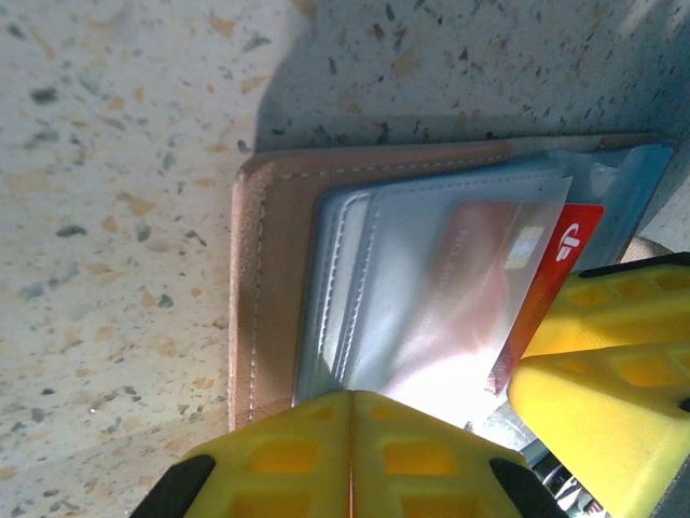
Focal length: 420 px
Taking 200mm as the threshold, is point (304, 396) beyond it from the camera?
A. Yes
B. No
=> B.
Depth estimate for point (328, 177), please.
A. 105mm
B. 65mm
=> B.
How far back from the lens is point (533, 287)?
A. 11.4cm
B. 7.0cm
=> A.
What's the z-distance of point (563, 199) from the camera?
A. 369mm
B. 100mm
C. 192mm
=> B.
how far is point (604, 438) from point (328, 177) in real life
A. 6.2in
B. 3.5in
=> B.
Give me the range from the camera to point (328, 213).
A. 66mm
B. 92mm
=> A.
